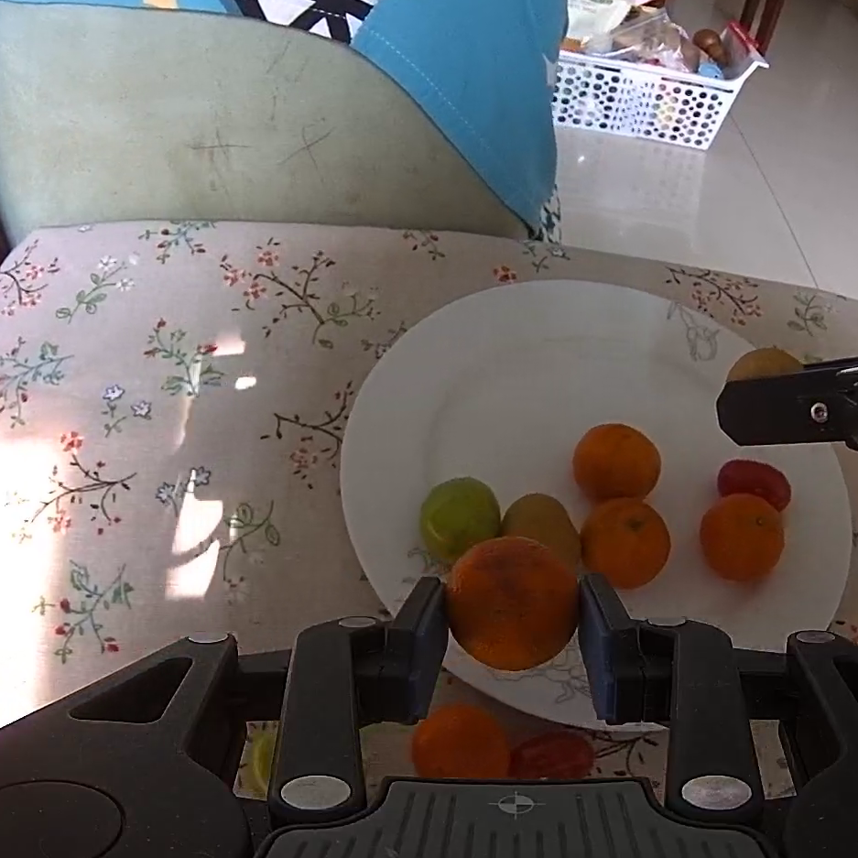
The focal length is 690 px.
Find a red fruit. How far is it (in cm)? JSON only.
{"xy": [551, 754], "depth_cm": 19.1}
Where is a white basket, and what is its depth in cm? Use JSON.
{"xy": [646, 90], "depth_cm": 109.1}
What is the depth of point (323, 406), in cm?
27.4
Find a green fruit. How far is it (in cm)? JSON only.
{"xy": [460, 517], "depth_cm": 21.7}
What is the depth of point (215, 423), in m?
0.261
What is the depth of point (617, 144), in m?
1.183
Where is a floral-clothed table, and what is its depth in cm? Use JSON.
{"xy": [151, 383], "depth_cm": 26.7}
